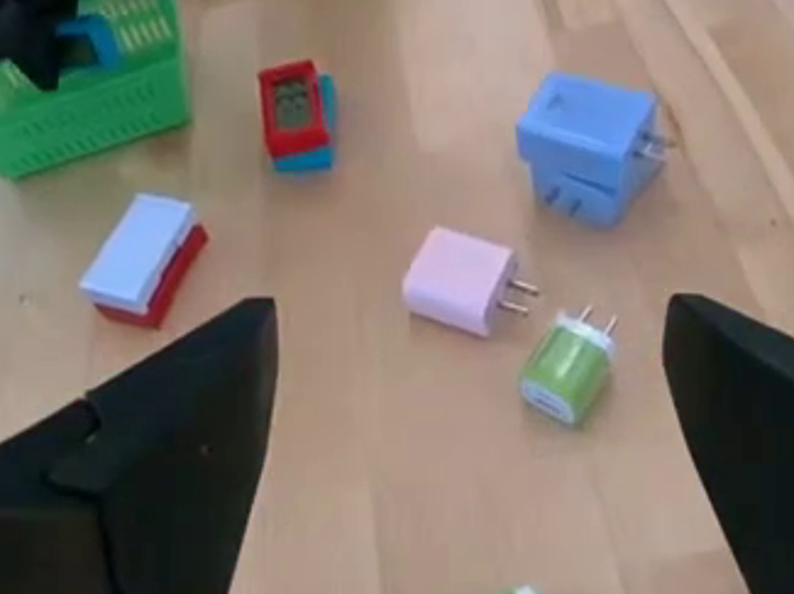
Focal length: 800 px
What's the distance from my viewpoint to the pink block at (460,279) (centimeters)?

37 cm, roughly.

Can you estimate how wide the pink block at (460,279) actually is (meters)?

Best guess: 0.05 m.

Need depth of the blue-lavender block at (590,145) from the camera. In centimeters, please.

Roughly 37 cm from the viewpoint.

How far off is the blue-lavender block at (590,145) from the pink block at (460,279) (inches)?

Close to 3 in.

